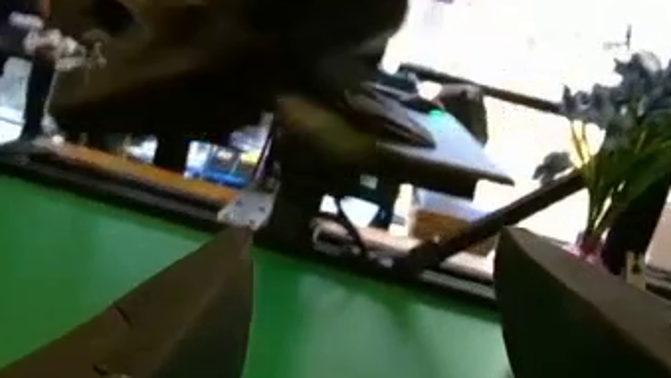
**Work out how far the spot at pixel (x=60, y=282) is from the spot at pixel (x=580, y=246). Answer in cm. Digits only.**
51.3

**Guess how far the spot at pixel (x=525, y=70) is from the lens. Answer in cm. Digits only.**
314.0

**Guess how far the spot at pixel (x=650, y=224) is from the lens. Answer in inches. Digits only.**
27.2

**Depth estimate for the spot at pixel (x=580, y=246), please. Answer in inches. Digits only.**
26.7

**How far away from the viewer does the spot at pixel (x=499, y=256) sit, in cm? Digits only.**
10.2

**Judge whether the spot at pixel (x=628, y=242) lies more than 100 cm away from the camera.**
No.

